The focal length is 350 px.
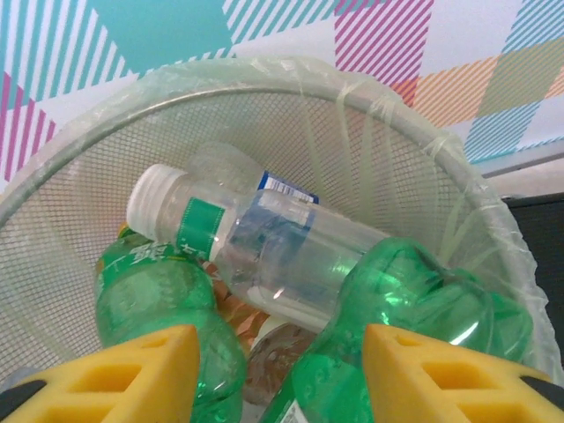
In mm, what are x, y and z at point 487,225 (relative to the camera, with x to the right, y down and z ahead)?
(87, 5, 141)

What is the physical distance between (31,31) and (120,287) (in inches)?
8.21

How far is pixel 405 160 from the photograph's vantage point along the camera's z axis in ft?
0.586

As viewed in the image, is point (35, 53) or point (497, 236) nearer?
point (497, 236)

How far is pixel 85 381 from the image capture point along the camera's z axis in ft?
0.216

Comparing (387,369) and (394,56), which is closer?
(387,369)

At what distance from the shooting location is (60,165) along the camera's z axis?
7.97 inches

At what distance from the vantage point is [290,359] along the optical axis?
0.182 metres

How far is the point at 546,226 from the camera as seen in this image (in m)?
0.355

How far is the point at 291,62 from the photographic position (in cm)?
19.2

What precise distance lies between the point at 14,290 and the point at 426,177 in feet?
0.749

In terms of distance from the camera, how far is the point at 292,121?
0.220 m

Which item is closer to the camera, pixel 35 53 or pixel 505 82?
pixel 35 53

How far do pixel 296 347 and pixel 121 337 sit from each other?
86mm

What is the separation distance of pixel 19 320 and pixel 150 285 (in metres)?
0.090

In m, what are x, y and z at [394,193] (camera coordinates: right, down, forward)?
(0.068, -0.011, 0.199)

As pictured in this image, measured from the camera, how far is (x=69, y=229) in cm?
21.7

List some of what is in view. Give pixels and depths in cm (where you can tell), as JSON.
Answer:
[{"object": "green bottle", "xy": [414, 308], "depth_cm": 11.3}, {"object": "clear bottle", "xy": [264, 256]}]
